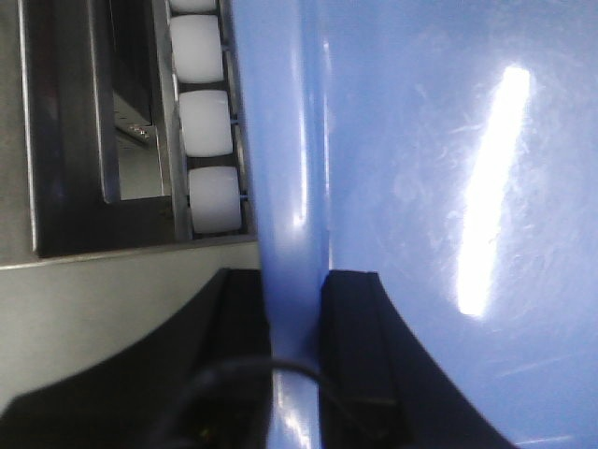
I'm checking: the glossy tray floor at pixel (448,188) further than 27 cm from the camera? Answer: No.
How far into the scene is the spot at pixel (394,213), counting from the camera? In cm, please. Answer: About 18 cm.
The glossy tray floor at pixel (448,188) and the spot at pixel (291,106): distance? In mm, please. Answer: Approximately 108 mm.
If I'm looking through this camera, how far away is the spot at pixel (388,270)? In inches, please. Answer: The spot at pixel (388,270) sits about 7 in away.
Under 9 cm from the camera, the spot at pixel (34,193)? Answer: No.
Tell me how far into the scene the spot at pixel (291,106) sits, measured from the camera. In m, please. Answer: It's about 0.09 m away.
